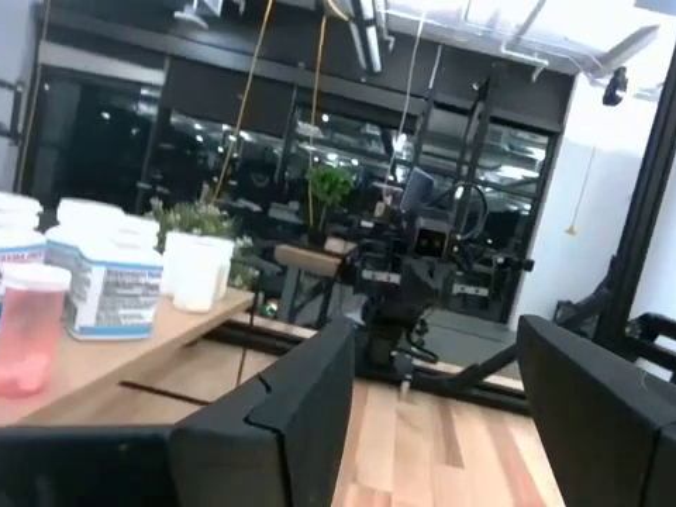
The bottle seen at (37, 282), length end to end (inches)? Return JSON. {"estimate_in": 2.6}
